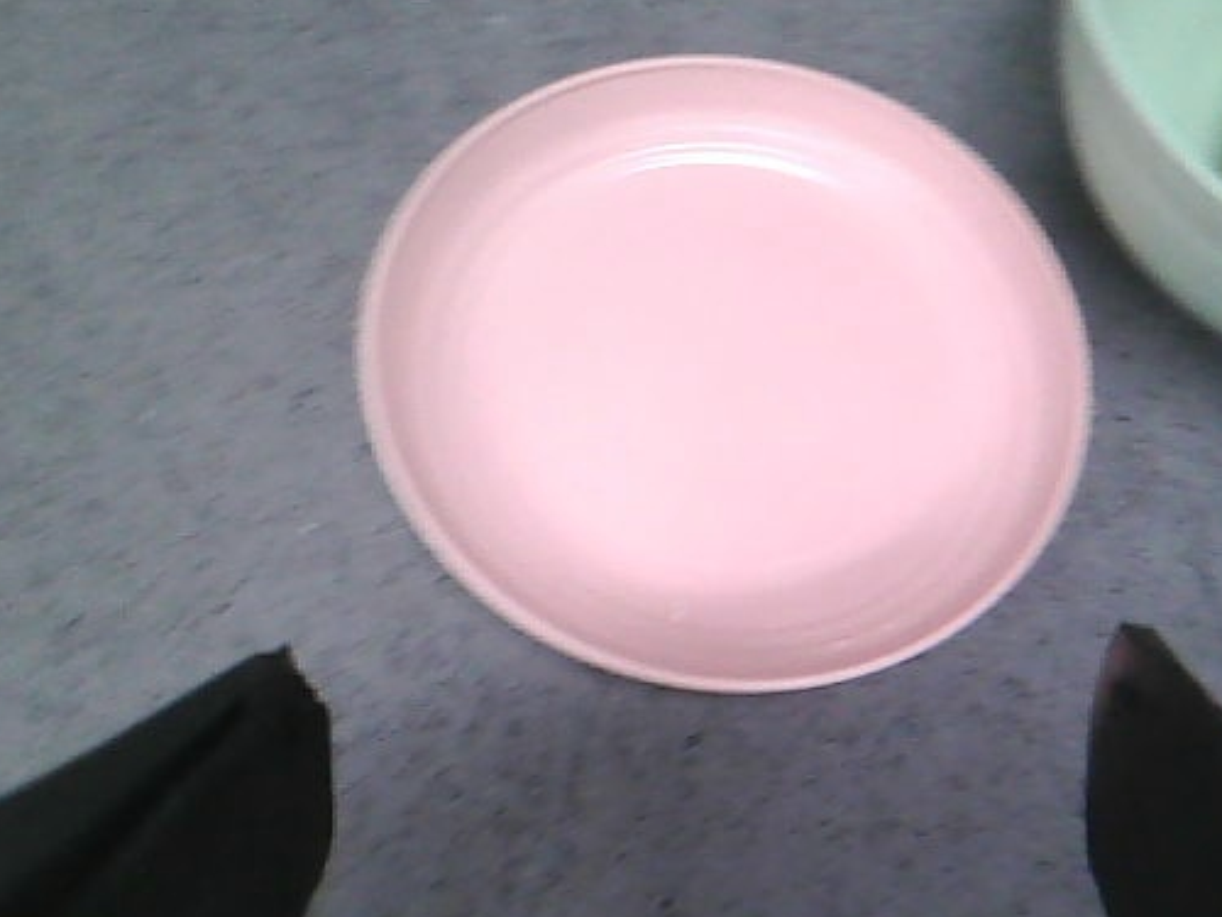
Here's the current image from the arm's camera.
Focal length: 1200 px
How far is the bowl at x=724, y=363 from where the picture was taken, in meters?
Looks like 0.353m.

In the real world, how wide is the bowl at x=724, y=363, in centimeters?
Close to 19.8cm.

